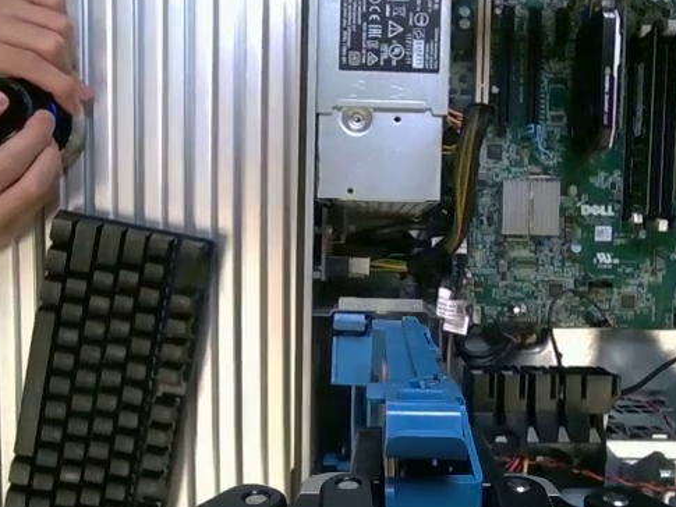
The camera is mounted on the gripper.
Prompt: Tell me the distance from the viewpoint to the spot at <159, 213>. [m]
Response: That's 0.460 m.

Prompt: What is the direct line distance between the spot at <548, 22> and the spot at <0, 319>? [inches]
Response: Just about 19.7 in.

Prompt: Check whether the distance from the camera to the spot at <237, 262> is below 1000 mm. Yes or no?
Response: Yes.

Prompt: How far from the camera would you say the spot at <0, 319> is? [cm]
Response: I'd estimate 46.7 cm.

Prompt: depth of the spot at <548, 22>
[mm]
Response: Close to 418 mm.

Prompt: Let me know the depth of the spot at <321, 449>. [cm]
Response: 33.4 cm from the camera.

